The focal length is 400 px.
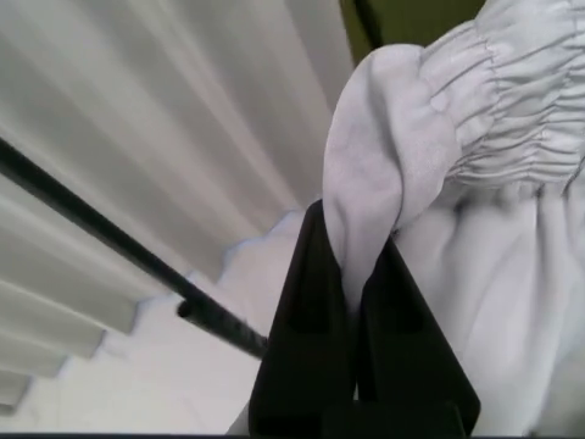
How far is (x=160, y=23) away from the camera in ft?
2.88

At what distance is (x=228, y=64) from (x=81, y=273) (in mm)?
843

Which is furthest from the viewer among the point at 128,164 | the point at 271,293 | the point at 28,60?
the point at 271,293

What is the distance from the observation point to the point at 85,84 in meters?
0.93

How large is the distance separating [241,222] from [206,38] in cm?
65.6

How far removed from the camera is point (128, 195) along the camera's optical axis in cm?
113.2

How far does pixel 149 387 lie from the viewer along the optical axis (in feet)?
4.40

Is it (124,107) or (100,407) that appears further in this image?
(100,407)

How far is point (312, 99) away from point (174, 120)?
388 millimetres

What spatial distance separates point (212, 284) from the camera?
1.47 metres

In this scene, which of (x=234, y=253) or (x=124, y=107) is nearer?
(x=124, y=107)

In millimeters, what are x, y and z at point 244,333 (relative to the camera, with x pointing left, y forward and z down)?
(71, 604, 173)

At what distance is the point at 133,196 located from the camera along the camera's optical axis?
1.14 metres

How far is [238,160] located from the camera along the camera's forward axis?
4.047ft

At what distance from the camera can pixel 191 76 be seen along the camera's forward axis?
989 mm

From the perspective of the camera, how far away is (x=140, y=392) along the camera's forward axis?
1.34 metres

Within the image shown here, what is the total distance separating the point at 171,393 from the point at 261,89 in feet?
3.26

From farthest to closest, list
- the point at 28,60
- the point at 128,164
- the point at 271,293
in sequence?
the point at 271,293, the point at 128,164, the point at 28,60

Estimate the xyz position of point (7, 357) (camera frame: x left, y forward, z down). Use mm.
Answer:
(955, 1350, 466)

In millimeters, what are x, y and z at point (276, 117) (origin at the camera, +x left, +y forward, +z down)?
(44, 1149, -295)

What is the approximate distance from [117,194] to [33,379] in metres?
0.94

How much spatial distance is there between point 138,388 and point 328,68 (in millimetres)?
1199
